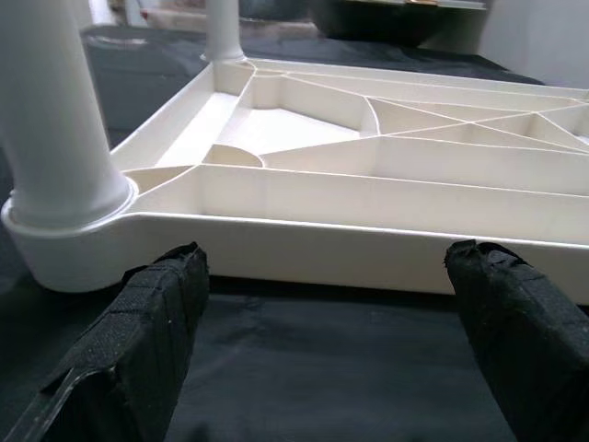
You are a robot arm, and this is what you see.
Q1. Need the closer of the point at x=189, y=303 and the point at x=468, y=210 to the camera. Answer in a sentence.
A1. When the point at x=189, y=303 and the point at x=468, y=210 are compared by distance to the camera, the closer is the point at x=189, y=303.

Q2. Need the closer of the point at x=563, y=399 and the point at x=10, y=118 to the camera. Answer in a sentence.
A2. When the point at x=563, y=399 and the point at x=10, y=118 are compared by distance to the camera, the closer is the point at x=563, y=399.

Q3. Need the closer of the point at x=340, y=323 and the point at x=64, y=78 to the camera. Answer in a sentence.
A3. When the point at x=340, y=323 and the point at x=64, y=78 are compared by distance to the camera, the closer is the point at x=64, y=78.

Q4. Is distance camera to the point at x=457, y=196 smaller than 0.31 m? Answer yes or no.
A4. Yes.

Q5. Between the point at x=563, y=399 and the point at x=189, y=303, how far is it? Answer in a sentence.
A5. The distance of the point at x=189, y=303 from the point at x=563, y=399 is about 0.07 m.

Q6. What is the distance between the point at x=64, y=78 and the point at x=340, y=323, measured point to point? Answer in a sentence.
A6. distance from the point at x=64, y=78 to the point at x=340, y=323 is roughly 0.13 m

